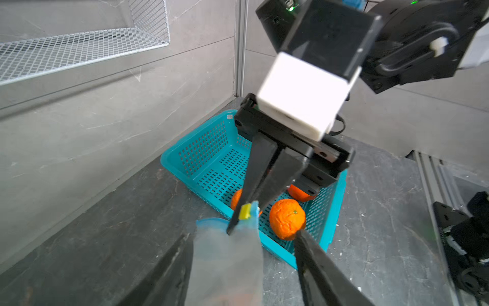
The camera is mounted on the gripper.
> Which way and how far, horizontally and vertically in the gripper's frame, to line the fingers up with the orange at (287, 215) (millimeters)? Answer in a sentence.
It's 84 millimetres right and 171 millimetres down in the gripper's frame.
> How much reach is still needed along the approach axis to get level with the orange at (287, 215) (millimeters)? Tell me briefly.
175 millimetres or so.
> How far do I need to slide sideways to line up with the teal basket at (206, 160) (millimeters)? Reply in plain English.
106 millimetres left to line up with the teal basket at (206, 160).
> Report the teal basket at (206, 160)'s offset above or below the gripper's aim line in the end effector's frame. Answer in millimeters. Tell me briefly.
Move 163 millimetres down.
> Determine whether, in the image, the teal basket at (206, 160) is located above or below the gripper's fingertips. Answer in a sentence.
The teal basket at (206, 160) appears above the gripper's fingertips in the image.
